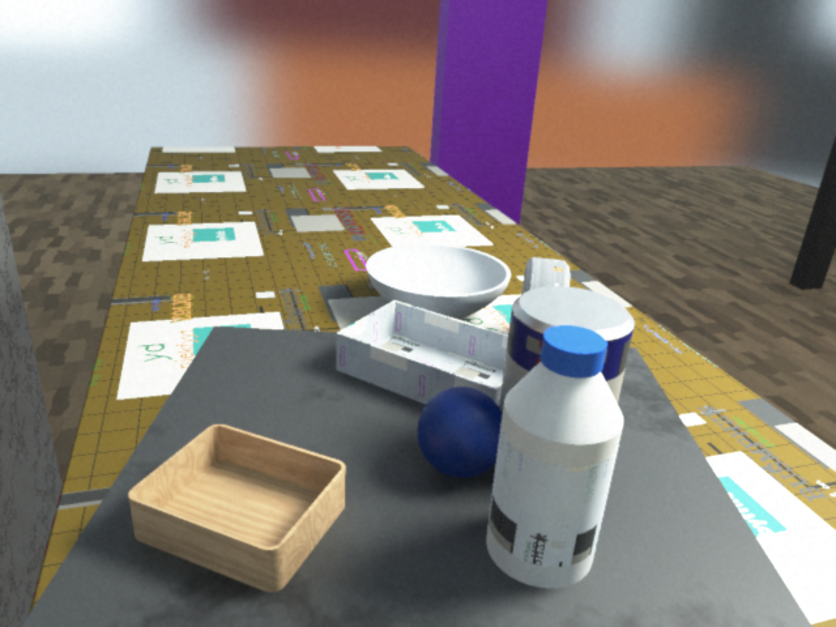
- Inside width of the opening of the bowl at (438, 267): 13.3 cm
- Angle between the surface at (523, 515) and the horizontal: 90°
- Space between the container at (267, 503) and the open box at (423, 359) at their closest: 12.1 cm
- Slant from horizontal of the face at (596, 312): 0°
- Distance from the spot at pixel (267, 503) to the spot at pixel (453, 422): 12.0 cm
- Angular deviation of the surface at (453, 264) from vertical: 36°
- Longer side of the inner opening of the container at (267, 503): 9.0 cm
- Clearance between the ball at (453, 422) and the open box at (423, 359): 2.4 cm
